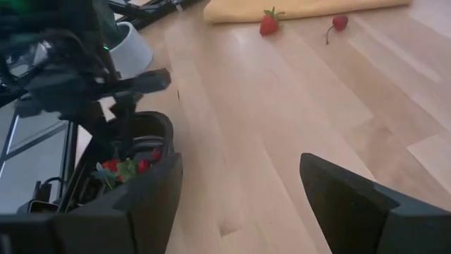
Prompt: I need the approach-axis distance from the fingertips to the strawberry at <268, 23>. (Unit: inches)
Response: 14.0 inches.

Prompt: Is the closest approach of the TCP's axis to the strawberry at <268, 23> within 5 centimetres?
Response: no

